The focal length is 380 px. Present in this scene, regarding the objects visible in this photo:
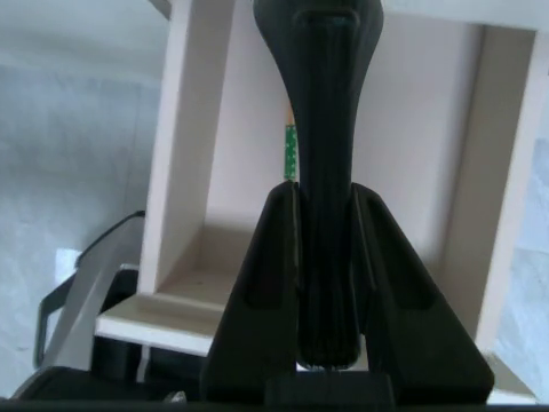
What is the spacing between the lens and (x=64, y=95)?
0.966m

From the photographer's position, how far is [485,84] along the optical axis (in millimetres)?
411

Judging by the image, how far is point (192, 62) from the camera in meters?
0.388

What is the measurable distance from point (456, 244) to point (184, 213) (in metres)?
0.337

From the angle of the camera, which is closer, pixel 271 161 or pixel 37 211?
pixel 271 161

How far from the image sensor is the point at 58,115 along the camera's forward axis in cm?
98.8

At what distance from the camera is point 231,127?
0.506 m

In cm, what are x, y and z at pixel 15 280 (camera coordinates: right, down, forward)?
(-70.9, 20.5, 105.6)

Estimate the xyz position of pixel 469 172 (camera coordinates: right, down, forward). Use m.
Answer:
(0.238, -0.041, 0.442)

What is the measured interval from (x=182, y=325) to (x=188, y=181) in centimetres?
16.3

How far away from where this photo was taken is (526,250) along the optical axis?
0.805 meters

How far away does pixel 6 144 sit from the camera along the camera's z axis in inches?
40.13

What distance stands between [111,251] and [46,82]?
1.785 feet

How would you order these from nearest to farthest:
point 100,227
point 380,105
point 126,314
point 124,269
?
point 126,314 → point 380,105 → point 124,269 → point 100,227

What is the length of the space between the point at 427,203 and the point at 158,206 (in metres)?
0.343

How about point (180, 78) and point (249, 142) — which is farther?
point (249, 142)

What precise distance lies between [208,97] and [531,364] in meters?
0.905

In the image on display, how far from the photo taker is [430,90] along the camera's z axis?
46.6 centimetres

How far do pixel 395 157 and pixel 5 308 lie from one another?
1127 mm

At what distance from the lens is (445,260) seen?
48.3 centimetres

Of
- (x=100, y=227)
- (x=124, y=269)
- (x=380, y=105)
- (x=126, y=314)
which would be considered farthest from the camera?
(x=100, y=227)

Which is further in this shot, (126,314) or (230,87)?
(230,87)

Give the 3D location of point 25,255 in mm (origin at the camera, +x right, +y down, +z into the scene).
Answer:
(-675, 135, 1046)
